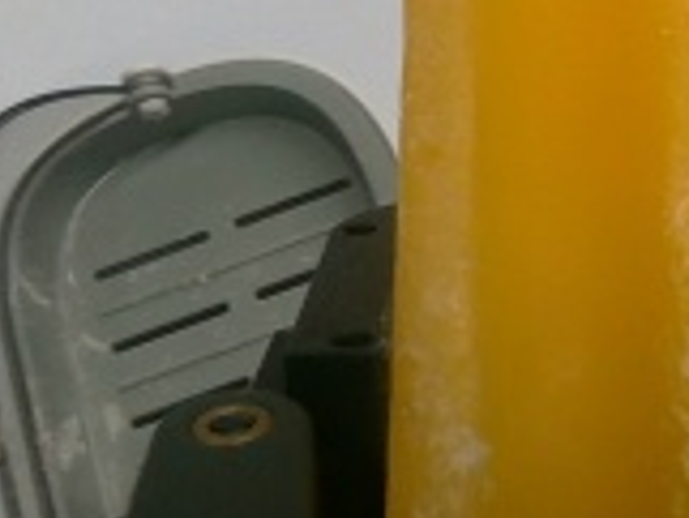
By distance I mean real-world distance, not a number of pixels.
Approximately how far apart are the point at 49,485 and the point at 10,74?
0.12m

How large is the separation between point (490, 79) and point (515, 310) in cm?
2.2

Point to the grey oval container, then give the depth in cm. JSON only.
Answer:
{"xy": [160, 276], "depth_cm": 19.9}

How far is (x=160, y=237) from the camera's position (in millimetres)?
202

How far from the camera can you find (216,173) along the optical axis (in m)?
0.20

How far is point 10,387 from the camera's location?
18.9 centimetres

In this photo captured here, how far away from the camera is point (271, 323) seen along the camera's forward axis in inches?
7.54

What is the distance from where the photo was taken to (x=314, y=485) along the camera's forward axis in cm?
7.1

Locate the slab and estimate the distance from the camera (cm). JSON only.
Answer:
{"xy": [575, 434], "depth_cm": 7.2}

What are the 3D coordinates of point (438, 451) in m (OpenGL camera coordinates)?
(0.008, -0.015, -0.074)

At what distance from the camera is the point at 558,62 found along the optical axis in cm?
8.3

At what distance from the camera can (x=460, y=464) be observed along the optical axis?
73mm

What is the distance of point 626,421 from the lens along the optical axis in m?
0.07

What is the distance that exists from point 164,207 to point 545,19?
131 millimetres

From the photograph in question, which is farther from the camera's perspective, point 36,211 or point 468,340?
point 36,211

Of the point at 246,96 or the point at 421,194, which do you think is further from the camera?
the point at 246,96

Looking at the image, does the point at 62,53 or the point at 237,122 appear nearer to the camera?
the point at 237,122

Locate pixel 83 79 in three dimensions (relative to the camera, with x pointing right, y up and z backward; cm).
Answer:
(-6.4, 4.5, -25.2)

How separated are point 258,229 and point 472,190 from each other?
12.1 centimetres
